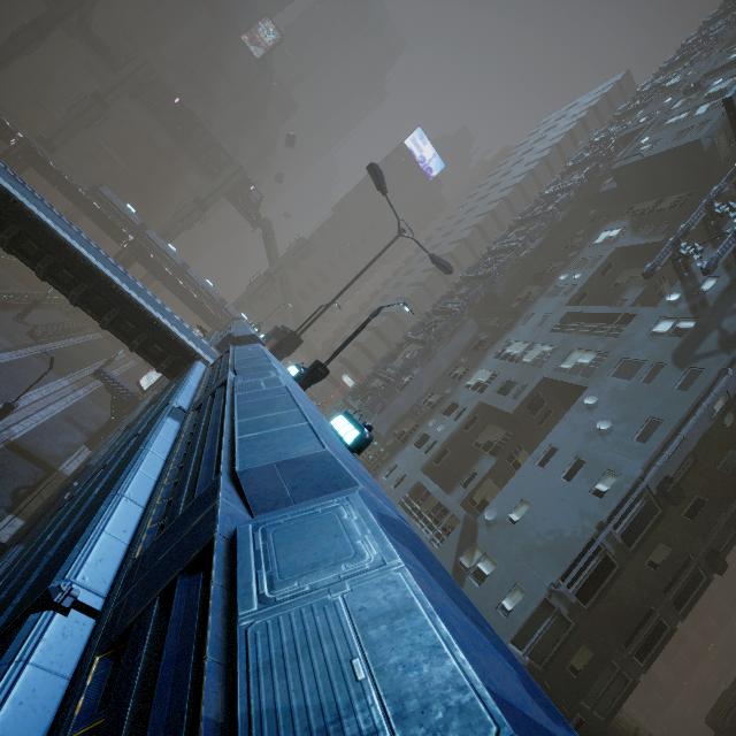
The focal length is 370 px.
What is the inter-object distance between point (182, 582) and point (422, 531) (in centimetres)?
2020

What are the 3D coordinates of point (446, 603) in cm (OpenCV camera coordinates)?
(47, 139, 218)

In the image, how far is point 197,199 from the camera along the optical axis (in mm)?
54094

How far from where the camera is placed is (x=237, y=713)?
1.46 m

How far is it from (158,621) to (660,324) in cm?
2374

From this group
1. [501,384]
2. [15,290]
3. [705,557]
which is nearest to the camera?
[705,557]

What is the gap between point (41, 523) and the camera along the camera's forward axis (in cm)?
1092

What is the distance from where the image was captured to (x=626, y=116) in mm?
36969

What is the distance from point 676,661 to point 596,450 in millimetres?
55662

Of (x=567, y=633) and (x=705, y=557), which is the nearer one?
(x=567, y=633)

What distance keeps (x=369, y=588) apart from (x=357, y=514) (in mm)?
685

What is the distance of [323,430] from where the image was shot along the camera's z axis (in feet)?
16.7

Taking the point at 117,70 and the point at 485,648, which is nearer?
the point at 485,648

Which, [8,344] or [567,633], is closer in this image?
[567,633]

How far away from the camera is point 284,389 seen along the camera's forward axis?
6547 millimetres

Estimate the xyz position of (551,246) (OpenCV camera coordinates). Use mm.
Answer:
(15794, -10447, 31688)

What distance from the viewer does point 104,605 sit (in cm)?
308

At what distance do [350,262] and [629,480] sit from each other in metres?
70.5

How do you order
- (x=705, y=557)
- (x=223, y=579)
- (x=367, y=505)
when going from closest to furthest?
1. (x=223, y=579)
2. (x=367, y=505)
3. (x=705, y=557)

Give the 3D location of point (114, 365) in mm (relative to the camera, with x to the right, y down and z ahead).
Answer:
(-29199, -331, 42375)

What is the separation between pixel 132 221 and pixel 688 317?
51.8m

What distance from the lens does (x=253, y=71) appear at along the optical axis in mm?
66438

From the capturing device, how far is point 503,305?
102ft
